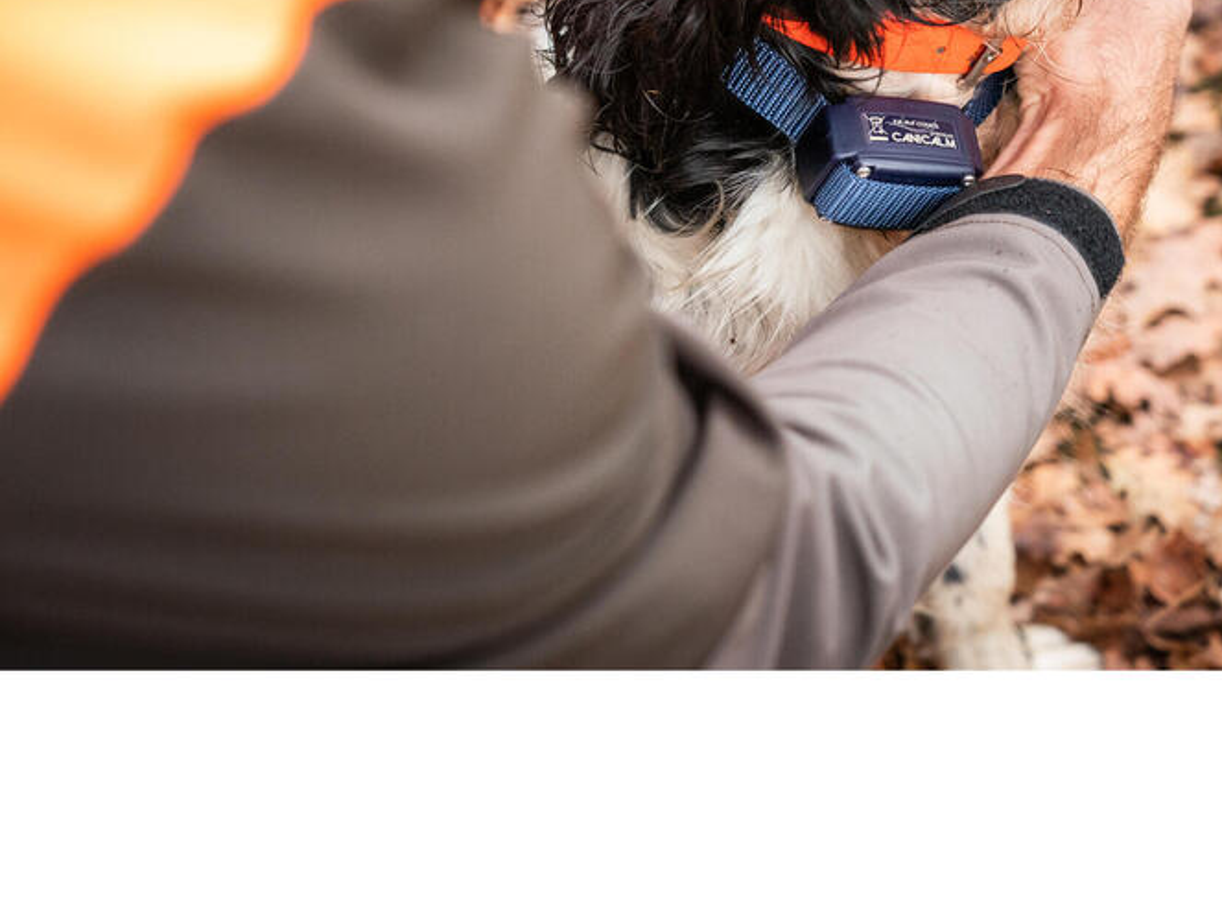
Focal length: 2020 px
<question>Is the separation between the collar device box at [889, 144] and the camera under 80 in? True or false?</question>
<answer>true</answer>
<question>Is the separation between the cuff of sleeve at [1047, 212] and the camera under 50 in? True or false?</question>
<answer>true</answer>
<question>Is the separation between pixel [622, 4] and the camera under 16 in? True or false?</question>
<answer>false</answer>
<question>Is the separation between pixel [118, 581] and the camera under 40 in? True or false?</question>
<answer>true</answer>
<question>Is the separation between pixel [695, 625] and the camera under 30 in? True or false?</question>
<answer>true</answer>
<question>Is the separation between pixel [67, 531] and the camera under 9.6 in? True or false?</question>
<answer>false</answer>
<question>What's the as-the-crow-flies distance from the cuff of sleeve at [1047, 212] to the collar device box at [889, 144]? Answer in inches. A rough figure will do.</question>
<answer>4 in</answer>
